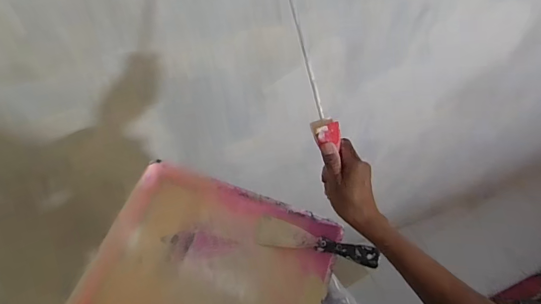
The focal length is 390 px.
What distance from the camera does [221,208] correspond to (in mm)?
669

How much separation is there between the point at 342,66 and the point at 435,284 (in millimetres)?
565

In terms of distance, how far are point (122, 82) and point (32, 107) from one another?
0.160 meters

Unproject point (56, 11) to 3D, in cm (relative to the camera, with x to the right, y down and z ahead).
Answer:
(-32.3, -21.3, 59.4)

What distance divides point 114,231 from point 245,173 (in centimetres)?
57.2

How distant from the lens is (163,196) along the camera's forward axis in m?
0.715

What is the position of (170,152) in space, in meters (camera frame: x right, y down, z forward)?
(-0.238, 0.002, 0.939)

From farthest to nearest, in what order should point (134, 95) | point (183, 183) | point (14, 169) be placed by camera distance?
point (14, 169)
point (134, 95)
point (183, 183)

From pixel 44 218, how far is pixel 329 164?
741mm

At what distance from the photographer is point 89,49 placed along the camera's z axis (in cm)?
66.4

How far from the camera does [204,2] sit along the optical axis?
2.153 ft

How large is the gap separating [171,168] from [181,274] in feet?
0.608

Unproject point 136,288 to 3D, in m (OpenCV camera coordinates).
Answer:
(-0.228, 0.233, 0.670)

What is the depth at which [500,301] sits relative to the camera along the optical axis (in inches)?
88.27

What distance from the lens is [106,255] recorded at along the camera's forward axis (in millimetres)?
639

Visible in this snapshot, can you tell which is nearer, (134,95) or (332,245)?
(332,245)

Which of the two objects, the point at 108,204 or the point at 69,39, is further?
the point at 108,204

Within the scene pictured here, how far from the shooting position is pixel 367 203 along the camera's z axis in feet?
1.651

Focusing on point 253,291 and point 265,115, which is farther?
point 265,115

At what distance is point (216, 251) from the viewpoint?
654 mm

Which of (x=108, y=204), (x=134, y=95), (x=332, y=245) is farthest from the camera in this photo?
(x=108, y=204)

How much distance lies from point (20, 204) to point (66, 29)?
454 mm

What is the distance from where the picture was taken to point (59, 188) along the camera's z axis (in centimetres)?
94.7
